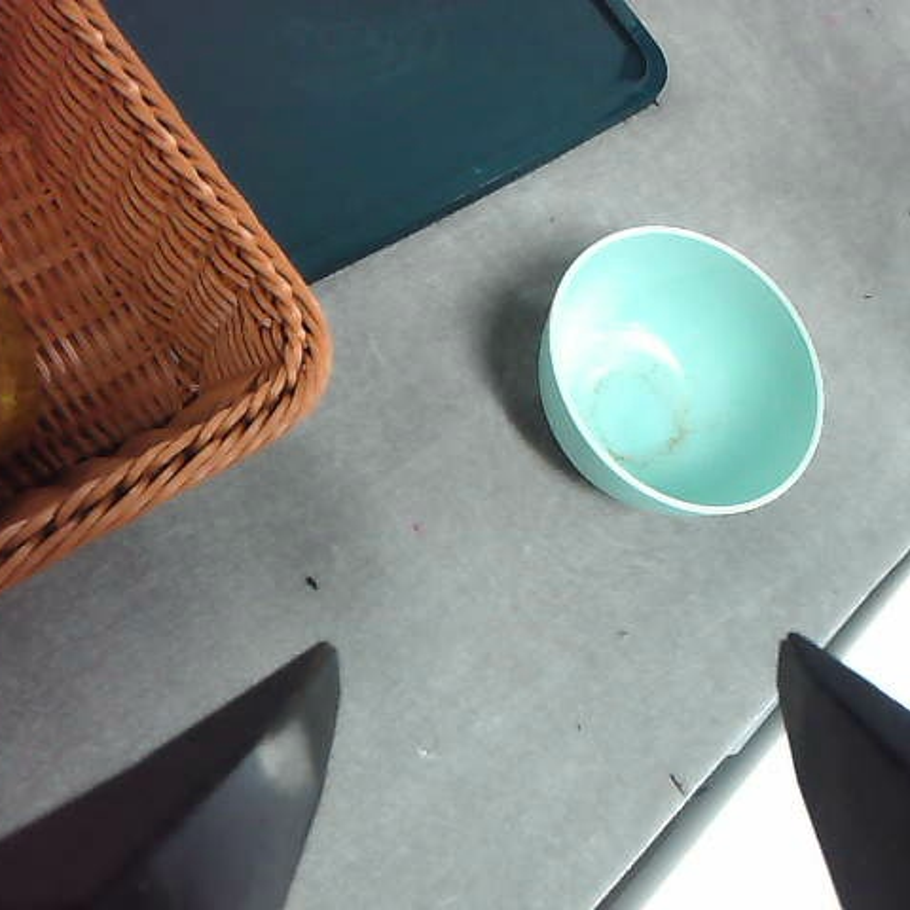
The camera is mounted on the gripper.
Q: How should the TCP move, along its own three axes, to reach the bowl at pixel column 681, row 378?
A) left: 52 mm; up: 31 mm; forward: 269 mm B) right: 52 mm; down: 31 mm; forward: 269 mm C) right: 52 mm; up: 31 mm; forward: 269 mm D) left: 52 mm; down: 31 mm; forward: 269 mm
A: B) right: 52 mm; down: 31 mm; forward: 269 mm
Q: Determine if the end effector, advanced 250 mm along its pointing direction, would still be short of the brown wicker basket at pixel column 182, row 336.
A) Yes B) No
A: B) No
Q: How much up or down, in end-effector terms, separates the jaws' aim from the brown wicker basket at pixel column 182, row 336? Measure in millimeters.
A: Up: 5 mm
